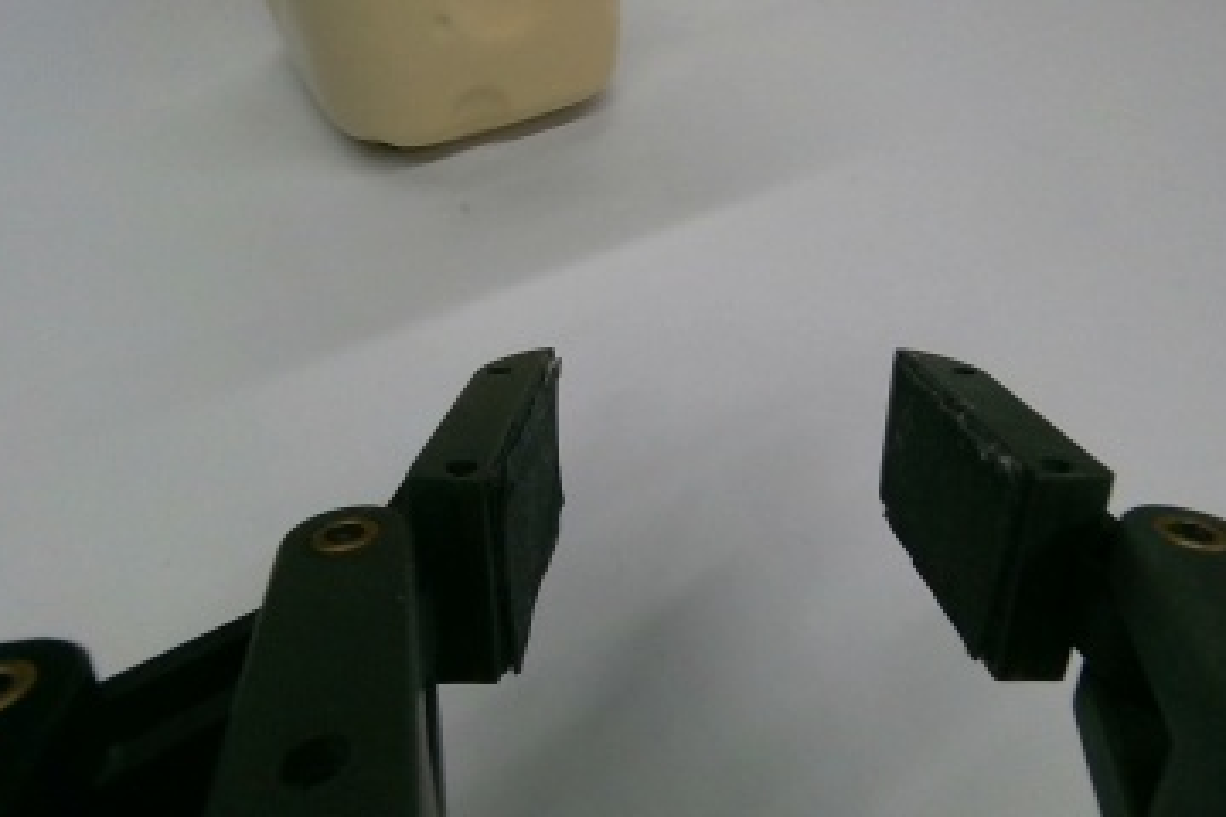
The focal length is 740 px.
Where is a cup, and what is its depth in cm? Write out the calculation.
Pixel: (447, 62)
Edges: (301, 74), (611, 74)
Apparent span = 611 − 301 = 310 px
Actual span ≈ 7.9 cm
Depth = focal length × actual span ÷ apparent span = 740 × 7.9 ÷ 310 = 18.9 cm
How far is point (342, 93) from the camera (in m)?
0.177
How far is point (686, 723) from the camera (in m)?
0.122
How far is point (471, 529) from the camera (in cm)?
7.6
